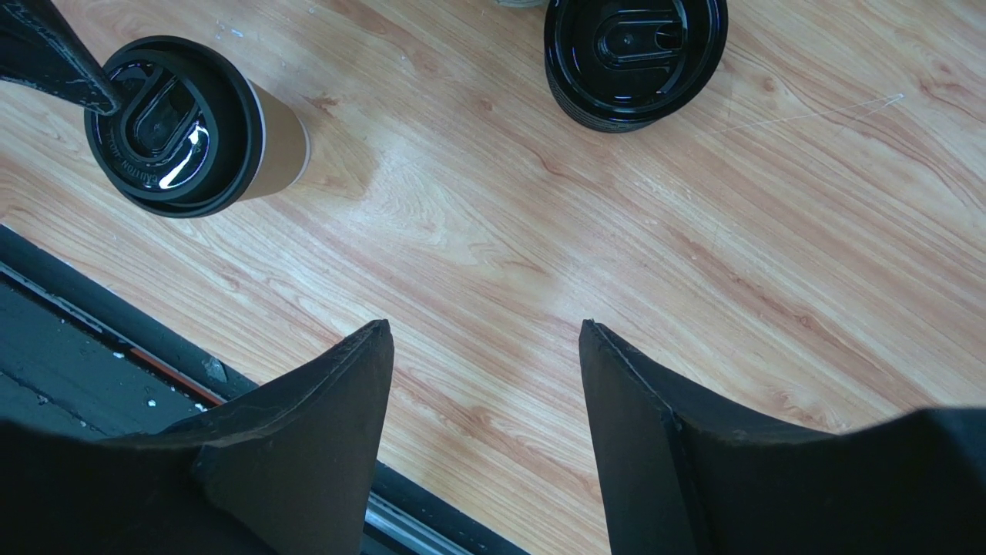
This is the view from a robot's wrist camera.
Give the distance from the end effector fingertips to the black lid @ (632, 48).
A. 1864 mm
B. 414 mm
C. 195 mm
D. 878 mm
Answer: C
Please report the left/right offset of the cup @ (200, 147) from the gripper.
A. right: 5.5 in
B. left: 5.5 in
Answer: B
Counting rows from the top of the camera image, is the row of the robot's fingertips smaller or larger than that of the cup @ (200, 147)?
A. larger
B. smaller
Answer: A
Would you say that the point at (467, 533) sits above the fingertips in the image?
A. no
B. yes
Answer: A
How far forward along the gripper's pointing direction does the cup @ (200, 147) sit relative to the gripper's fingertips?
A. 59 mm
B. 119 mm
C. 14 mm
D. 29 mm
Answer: B
